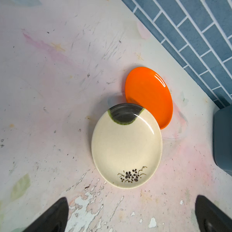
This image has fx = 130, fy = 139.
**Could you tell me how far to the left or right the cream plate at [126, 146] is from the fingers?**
About 0.8 centimetres left, I think.

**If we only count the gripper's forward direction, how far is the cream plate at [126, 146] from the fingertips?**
Estimated 16.1 centimetres.

